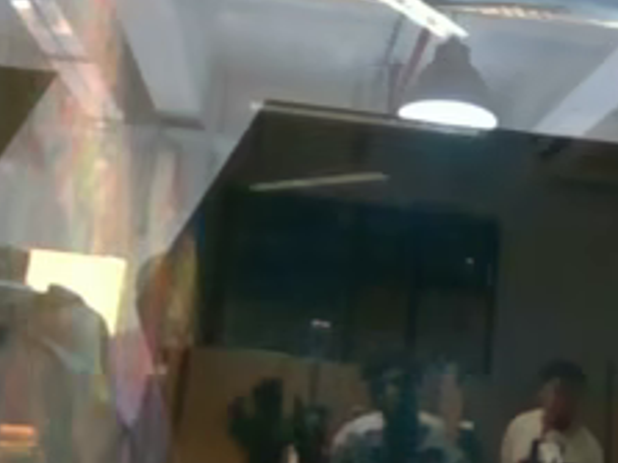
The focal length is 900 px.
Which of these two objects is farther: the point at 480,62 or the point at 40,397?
the point at 480,62

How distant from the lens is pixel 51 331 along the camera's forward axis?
0.84 m

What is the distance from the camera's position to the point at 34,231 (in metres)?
0.86

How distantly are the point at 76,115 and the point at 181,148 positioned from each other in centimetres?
11.0

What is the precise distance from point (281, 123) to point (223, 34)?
114 mm

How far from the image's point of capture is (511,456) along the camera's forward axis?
848 millimetres

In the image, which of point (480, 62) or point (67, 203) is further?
point (480, 62)

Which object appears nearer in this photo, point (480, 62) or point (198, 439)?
point (198, 439)

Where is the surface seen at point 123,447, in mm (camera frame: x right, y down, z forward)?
(-169, 195, 830)

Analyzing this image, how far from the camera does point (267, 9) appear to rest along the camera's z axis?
3.057ft

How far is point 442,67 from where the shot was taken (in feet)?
3.06

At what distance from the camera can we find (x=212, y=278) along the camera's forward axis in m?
0.86

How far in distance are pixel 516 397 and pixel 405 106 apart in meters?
0.30

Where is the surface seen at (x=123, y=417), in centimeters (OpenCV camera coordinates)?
(-17.0, 16.8, 83.5)

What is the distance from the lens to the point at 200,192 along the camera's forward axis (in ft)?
2.89

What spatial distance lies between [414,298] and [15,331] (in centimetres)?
37.6

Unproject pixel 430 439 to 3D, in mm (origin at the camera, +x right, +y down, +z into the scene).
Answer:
(112, 190, 847)

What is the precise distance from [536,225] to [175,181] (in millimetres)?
359

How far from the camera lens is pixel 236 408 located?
843 millimetres

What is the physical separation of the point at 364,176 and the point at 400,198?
42mm

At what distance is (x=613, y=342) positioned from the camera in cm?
87.7
